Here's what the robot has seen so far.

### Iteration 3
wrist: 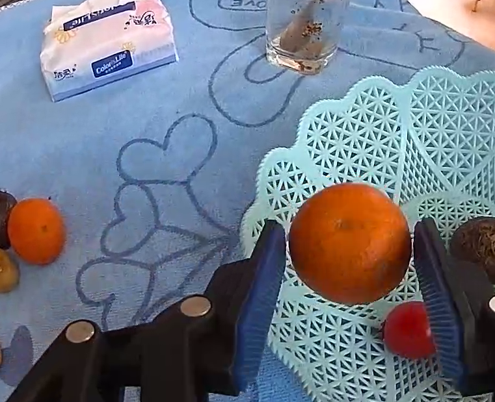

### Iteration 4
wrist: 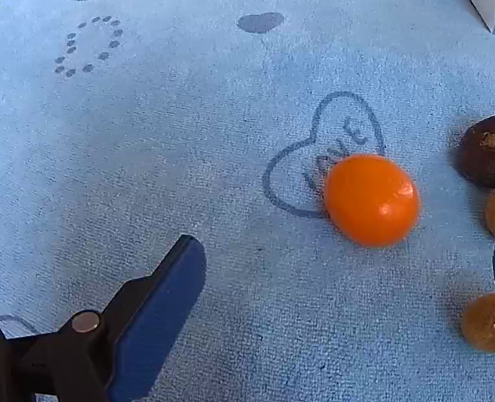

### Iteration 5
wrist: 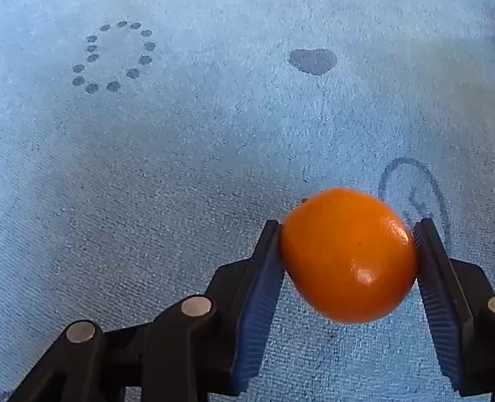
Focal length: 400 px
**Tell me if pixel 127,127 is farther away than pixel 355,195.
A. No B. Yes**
B.

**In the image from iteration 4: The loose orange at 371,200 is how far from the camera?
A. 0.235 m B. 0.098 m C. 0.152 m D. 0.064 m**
C.

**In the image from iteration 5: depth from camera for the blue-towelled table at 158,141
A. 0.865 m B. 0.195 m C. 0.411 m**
B.

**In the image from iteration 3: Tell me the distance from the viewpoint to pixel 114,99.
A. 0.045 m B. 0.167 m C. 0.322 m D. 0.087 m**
C.

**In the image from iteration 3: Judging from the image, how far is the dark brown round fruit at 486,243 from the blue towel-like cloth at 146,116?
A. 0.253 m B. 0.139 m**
A.

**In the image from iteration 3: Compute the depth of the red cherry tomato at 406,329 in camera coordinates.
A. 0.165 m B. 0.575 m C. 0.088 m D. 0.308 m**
A.

